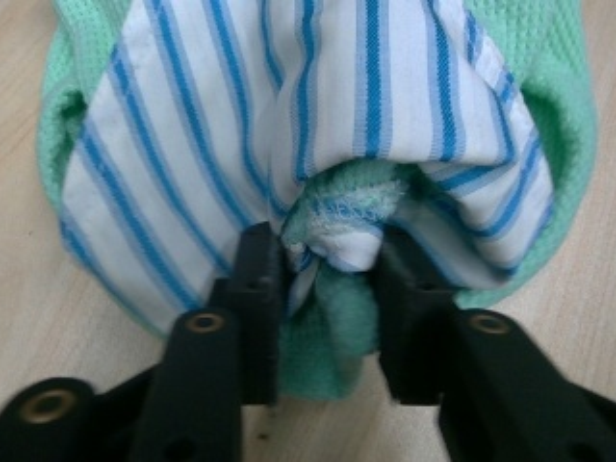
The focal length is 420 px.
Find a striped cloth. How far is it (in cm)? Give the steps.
Position in the image: (262, 91)
Edge pixels: (68, 165), (547, 165)
Size in pixels = 547 - 68 = 479 px
Real size ≈ 9.2 cm
Distance = focal length · real size / size in pixels = 420 · 9.2 / 479 = 8.1 cm
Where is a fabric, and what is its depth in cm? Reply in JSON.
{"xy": [322, 322], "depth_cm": 9.0}
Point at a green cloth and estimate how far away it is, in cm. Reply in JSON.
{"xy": [532, 25], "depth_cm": 8.6}
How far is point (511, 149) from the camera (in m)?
0.073
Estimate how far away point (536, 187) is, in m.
0.078
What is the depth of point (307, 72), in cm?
7.8
